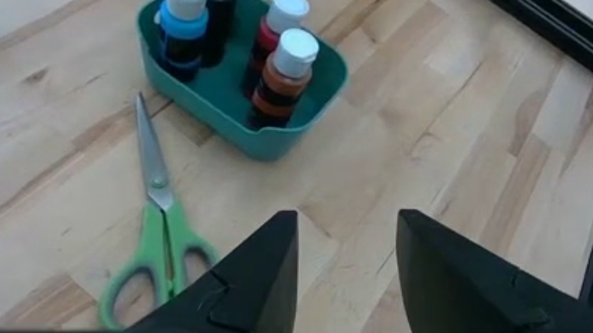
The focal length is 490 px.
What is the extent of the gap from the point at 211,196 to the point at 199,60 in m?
0.106

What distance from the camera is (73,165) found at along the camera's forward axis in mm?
342

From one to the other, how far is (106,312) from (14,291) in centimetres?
5.5

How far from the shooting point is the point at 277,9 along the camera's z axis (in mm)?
337

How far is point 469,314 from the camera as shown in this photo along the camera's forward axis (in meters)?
0.071

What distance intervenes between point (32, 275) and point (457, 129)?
37.7 cm

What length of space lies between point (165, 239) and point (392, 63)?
0.963 ft

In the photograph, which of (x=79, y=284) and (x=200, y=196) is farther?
(x=200, y=196)

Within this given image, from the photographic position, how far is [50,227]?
1.038 feet

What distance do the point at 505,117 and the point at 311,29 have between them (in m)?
0.223

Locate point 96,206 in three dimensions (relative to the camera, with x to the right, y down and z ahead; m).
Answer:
(-0.136, 0.027, 0.332)

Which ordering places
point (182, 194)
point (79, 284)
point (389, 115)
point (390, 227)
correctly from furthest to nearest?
point (389, 115) > point (390, 227) > point (182, 194) > point (79, 284)

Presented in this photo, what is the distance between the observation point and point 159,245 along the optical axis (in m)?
0.326

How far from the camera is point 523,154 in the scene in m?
0.479

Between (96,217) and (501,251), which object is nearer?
(96,217)

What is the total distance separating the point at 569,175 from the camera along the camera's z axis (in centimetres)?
48.3

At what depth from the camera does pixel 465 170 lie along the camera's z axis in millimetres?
445

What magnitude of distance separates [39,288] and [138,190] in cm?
8.7

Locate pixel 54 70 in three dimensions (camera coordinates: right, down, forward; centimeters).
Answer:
(-18.9, -7.5, 37.6)

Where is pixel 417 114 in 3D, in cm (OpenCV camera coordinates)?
(11.7, -5.1, 46.5)

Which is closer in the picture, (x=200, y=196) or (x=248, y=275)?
(x=248, y=275)

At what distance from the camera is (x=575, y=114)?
538 millimetres

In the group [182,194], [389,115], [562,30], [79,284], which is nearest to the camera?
[79,284]
